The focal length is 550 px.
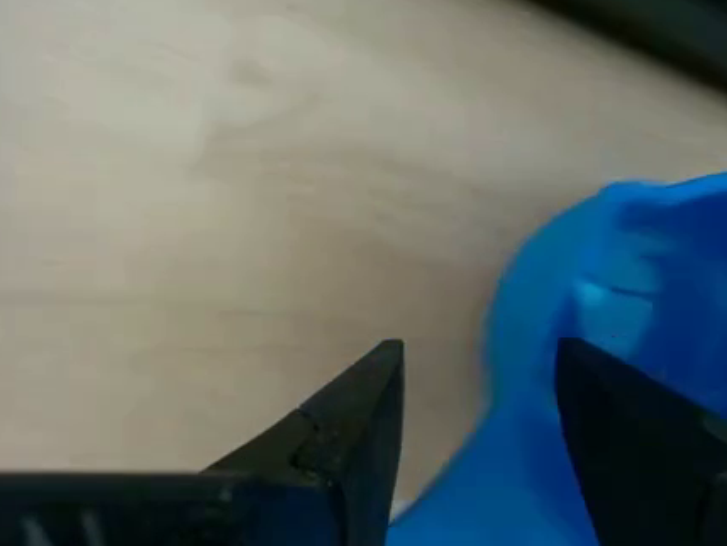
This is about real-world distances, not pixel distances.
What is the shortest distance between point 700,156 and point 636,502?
85 millimetres

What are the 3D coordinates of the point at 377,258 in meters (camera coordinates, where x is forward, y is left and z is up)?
(0.122, -0.003, 0.003)

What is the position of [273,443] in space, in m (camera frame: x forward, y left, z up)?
(0.066, 0.010, -0.020)

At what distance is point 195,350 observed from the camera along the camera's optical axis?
12.6 cm

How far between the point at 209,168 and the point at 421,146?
4.5cm

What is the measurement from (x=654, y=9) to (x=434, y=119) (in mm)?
50

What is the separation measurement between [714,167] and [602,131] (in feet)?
0.093

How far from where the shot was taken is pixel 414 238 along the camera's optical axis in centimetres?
12.1

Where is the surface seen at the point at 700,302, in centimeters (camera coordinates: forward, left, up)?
(11.1, -7.3, -0.6)

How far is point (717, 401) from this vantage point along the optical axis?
11.4 cm

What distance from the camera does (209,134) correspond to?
118mm

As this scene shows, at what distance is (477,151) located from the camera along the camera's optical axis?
0.118m

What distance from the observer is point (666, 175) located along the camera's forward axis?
0.118 meters

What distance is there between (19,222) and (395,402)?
0.088 metres

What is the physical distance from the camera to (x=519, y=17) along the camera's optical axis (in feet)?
0.369

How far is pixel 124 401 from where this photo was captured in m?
0.128

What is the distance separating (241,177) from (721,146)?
10.8cm

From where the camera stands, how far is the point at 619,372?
8.3 centimetres
